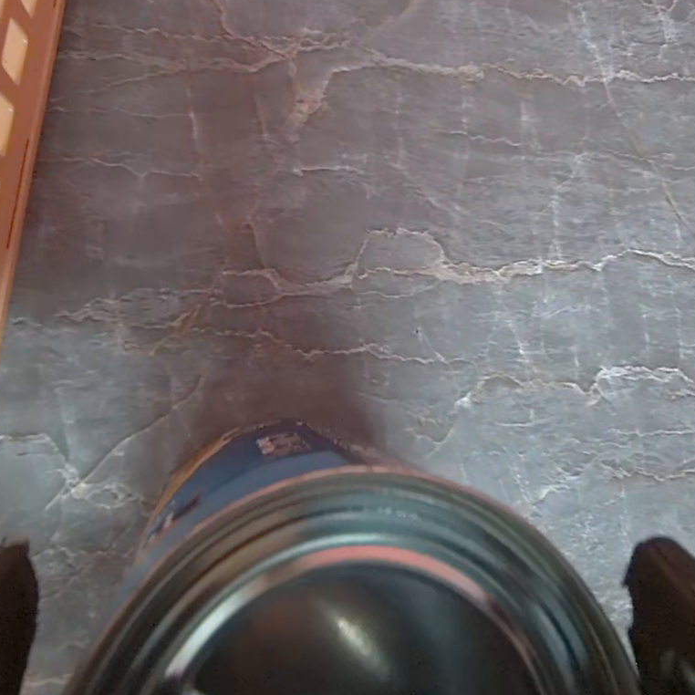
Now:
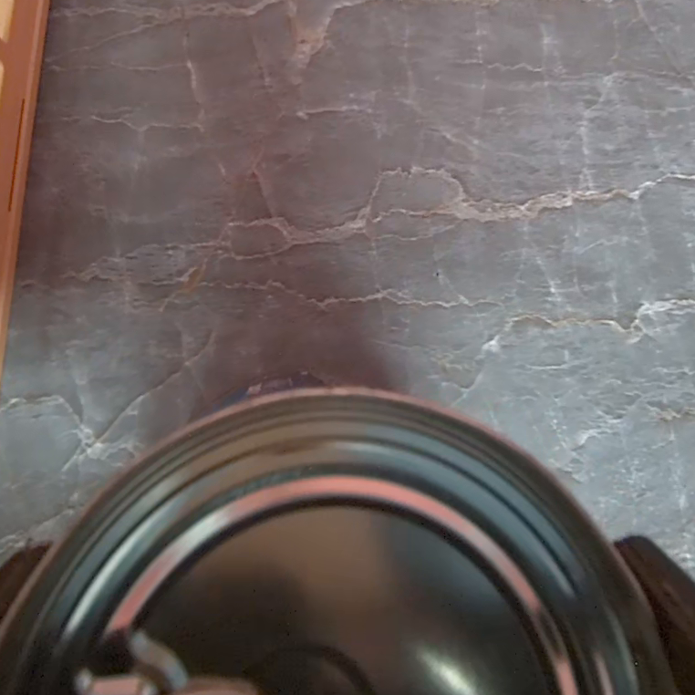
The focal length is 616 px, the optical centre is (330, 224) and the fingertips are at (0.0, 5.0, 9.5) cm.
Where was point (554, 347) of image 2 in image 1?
[521, 405]
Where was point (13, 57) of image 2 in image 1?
[22, 98]
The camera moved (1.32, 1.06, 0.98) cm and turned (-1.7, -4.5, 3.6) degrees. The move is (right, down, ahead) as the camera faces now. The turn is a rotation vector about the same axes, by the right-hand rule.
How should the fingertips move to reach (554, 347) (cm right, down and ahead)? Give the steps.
In image 1: (521, 405)
Lens distortion: small
Corrected for the turn = (521, 405) rotated by (1.7, 4.5, -3.6) degrees = (584, 376)
Parallax in x = 584 − 554 = 30 px
Pixels from centre = 584 − 330 = 254 px
Depth = (focal length × move right − pixels from centre × move ahead) / parallax = (616 × 1.32 − 254 × 0.98) / 30 = (813.12 − 248.92) / 30 = 564.2 / 30 = 18.8 cm
Right of the camera ≈ 6.9 cm
Down from the camera ≈ 3.5 cm
Offset = (right, down, depth) − fingertips = (6.9, 3.5, 18.8) − (0.0, 5.0, 9.5) = (6.9, -1.5, 9.3) cm
Would the fingertips close on that exact spot? no
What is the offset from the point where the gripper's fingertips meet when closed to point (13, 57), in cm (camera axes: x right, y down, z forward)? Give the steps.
In image 1: (22, 98)
Lens distortion: small
Corrected for the turn = (22, 98) rotated by (1.7, 4.5, -3.6) degrees = (71, 101)
Parallax in x = 71 − 13 = 58 px
Pixels from centre = 71 − 330 = -259 px
Depth = (focal length × move right − pixels from centre × move ahead) / parallax = (616 × 1.32 − (-259) × 0.98) / 58 = (813.12 − (-253.82)) / 58 = 1066.94 / 58 = 18.4 cm
Right of the camera ≈ -9.5 cm
Down from the camera ≈ -4.7 cm
Offset = (right, down, depth) − fingertips = (-9.5, -4.7, 18.4) − (0.0, 5.0, 9.5) = (-9.5, -9.7, 8.9) cm
Would the fingertips close on that exact spot? no
